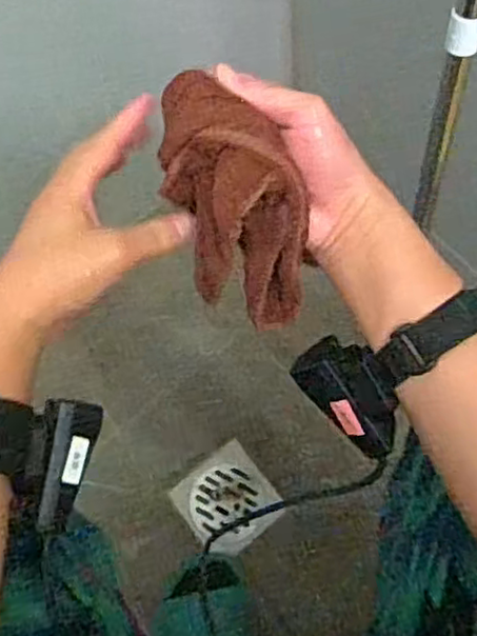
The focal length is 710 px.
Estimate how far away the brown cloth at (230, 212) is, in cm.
41.5
